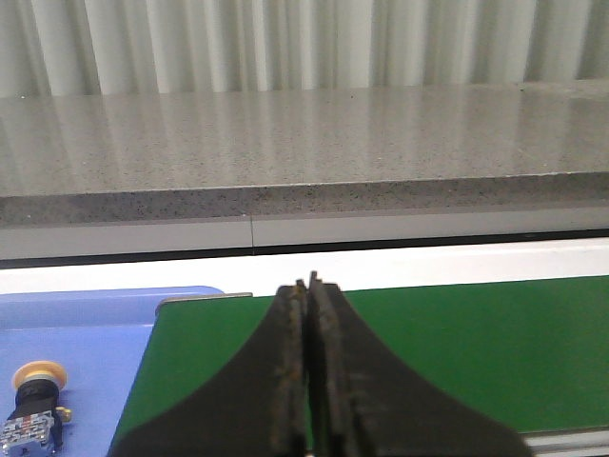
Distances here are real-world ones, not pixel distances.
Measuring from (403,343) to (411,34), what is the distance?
84.6 cm

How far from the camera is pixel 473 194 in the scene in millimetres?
567

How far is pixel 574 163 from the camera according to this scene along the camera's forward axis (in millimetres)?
594

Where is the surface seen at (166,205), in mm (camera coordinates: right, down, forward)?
(-162, -5, 547)

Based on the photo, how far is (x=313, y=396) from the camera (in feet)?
0.33

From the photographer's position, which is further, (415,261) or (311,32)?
(311,32)

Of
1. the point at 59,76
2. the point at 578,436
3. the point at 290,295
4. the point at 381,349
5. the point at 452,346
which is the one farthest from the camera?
the point at 59,76

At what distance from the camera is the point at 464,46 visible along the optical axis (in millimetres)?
1025

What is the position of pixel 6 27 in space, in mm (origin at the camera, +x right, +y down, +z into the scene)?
(-608, -370, 961)

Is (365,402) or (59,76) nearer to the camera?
(365,402)

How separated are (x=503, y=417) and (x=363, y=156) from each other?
406 mm

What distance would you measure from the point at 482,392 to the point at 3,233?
532mm

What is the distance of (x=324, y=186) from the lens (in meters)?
0.55

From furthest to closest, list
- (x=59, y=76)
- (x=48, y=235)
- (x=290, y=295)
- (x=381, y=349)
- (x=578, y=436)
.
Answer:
(x=59, y=76), (x=48, y=235), (x=578, y=436), (x=290, y=295), (x=381, y=349)

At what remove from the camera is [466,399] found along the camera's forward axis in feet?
0.96

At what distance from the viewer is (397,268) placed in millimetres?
547

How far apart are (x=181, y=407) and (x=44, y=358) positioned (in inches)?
17.05

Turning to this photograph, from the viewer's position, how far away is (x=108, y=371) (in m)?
0.41

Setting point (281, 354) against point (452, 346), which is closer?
point (281, 354)

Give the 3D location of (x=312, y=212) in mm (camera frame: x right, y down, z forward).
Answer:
(9, 4, 565)

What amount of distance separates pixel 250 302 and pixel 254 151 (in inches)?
12.60

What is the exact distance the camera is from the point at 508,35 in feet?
3.38

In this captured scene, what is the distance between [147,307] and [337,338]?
16.28 inches
